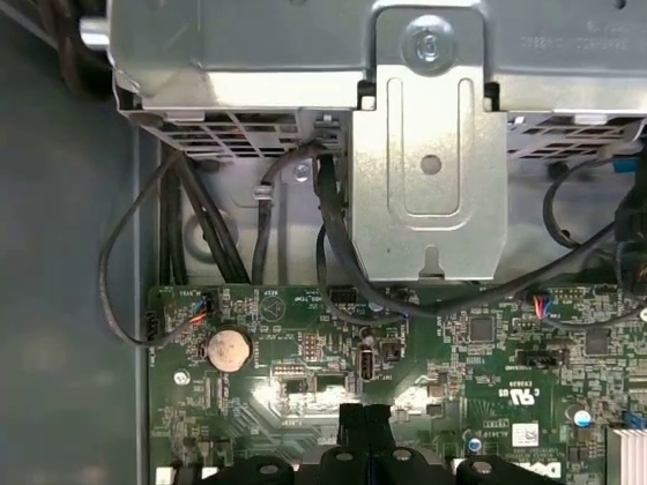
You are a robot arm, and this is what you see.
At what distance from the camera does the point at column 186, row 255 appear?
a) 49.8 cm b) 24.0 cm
b) 24.0 cm
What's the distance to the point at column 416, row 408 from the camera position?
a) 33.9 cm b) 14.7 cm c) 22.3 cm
c) 22.3 cm
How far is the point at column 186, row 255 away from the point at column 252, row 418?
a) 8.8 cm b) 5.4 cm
a) 8.8 cm
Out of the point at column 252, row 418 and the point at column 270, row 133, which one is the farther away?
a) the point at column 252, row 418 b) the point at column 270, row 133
a) the point at column 252, row 418
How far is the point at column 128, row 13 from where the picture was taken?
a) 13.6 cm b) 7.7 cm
a) 13.6 cm
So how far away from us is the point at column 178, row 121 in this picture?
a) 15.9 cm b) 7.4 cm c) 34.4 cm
a) 15.9 cm
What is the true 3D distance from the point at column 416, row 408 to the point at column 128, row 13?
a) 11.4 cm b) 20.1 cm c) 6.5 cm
b) 20.1 cm
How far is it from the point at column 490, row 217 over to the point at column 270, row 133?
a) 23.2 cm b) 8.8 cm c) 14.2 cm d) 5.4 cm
b) 8.8 cm
